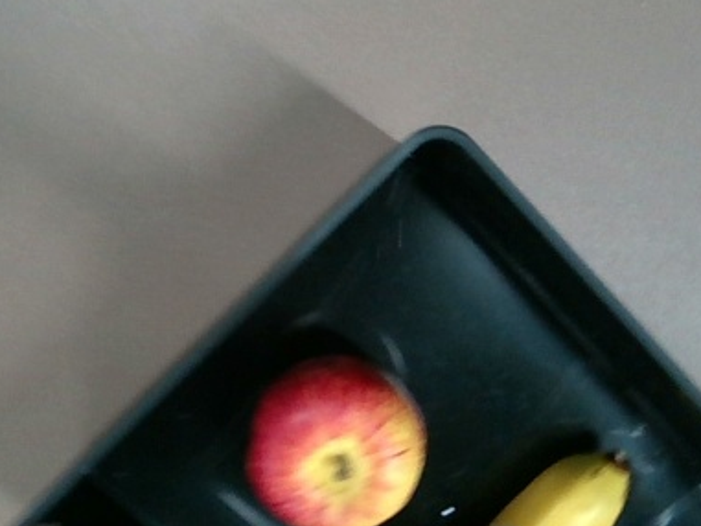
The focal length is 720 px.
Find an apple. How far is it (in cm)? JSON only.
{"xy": [339, 436], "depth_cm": 27.9}
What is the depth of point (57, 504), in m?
0.27
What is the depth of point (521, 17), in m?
0.31
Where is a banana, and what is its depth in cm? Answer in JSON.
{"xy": [573, 503], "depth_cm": 32.3}
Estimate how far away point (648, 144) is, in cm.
31.9
